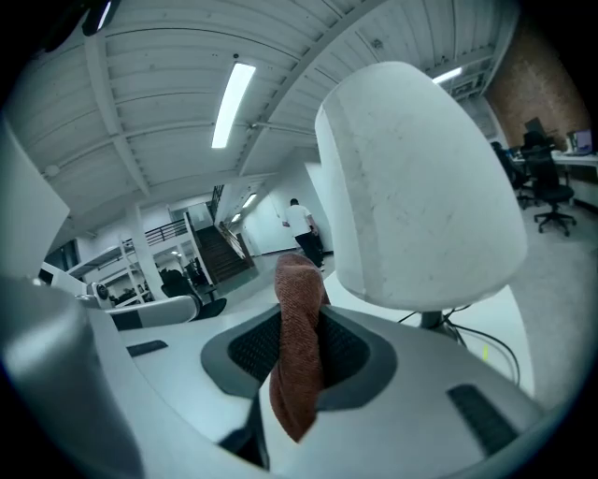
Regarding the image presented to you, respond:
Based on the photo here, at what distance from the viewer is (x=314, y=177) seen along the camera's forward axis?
3.227 meters

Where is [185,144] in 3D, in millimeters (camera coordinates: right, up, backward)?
(-1778, 1421, -1599)

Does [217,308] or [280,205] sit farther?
[280,205]

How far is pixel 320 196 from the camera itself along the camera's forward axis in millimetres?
3234

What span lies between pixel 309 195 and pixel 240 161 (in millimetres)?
1752

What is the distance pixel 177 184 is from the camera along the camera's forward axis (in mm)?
2231

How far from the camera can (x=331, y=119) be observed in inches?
3.79

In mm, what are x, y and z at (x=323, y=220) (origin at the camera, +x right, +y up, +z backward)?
(558, 381, -3323)

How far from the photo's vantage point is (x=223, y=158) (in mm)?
2437

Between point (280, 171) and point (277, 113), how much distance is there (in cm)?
208.1

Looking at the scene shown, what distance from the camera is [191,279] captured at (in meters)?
4.834

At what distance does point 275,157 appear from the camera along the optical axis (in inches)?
126.75

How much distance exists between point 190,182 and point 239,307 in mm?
2702

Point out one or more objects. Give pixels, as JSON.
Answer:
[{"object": "cloth", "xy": [297, 355]}, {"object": "dark stem", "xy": [430, 321]}, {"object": "lamp", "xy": [420, 187]}]

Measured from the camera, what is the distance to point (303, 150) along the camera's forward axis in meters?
3.195

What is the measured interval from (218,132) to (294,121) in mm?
1515

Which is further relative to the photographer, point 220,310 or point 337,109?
point 220,310

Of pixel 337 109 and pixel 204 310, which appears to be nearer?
pixel 337 109
